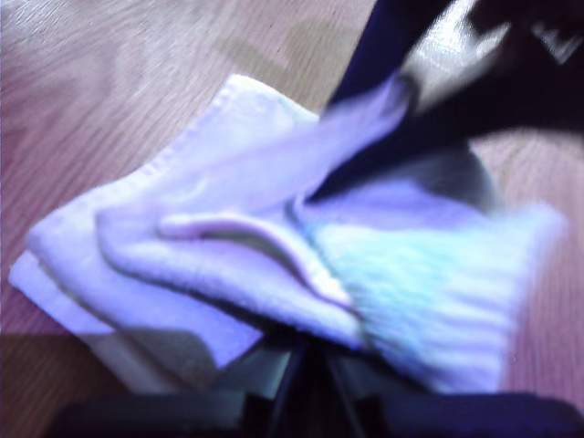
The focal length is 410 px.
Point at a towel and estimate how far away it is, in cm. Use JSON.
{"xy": [212, 244], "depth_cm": 13.0}
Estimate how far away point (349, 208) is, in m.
0.153
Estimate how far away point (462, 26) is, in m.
0.281
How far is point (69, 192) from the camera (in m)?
0.149
